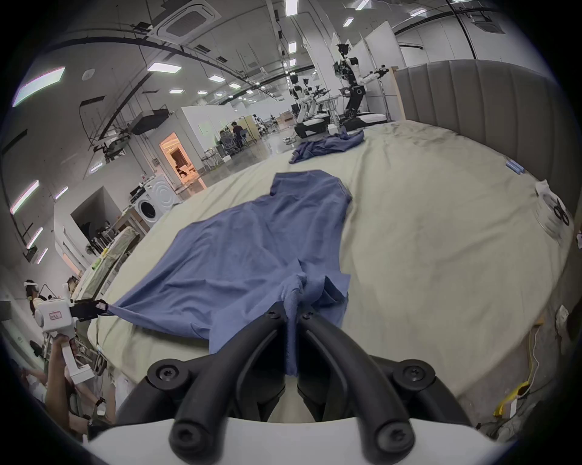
Input: Quick one: the surface at (406, 355) or the surface at (245, 126), which is farther out from the camera?
Output: surface at (245, 126)
Input: Work out how far the surface at (175, 343) is from the camera's viewpoint. Answer in mm.
Output: 221
Input: Need the camera-distance difference: the surface at (197, 203) minus the surface at (359, 278). Answer in mm.
Output: 661
Input: Straight-line distance, the surface at (359, 278) to the surface at (172, 108) in mm?
Output: 9040
Input: Work out how far the surface at (172, 108) is from the camera's viewpoint. Answer in mm.
Output: 5053
Input: From the surface at (175, 343), how far is the surface at (406, 355) in mm?
Output: 348
